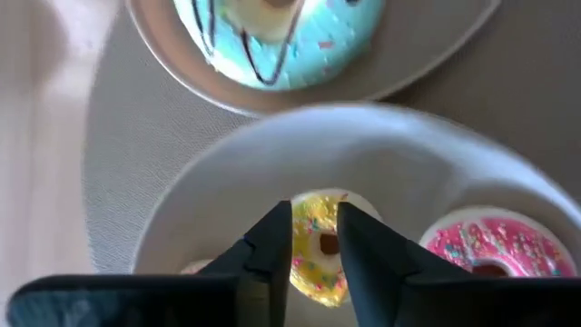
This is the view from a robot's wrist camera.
Please tell me the depth of the pink mini donut at pixel column 486, row 247 as seen from the camera. Report lengths in inches. Use a full sentence.
Answer: The pink mini donut at pixel column 486, row 247 sits 4.1in from the camera.
distance from camera to the yellow mini donut at pixel column 315, row 254 (inches)? Use a full sentence.
Answer: The camera sees the yellow mini donut at pixel column 315, row 254 at a depth of 4.7in.
What's the range from the camera to the point at column 478, row 139 (inches)? Use a full sentence.
Answer: The camera is separated from the point at column 478, row 139 by 4.0in.
What distance is the point at column 374, row 259 from the camera at (inches)? Use a full sentence.
Answer: The range from the camera to the point at column 374, row 259 is 2.8in.
I'm trying to figure out if the point at column 566, row 183 or the point at column 182, row 113 is closer to the camera. Which? Use a full sentence.
Answer: From the camera's viewpoint, the closer of the point at column 566, row 183 and the point at column 182, row 113 is the point at column 566, row 183.
Tell me the distance from the viewpoint to the point at column 566, row 35. Report lengths in inches. Use a full sentence.
Answer: In camera coordinates, the point at column 566, row 35 has a depth of 4.5in.
Which has more distance from the camera: the point at column 273, row 264 or the point at column 425, row 21? Use a full sentence.
Answer: Measured from the camera, the farther of the point at column 425, row 21 and the point at column 273, row 264 is the point at column 425, row 21.
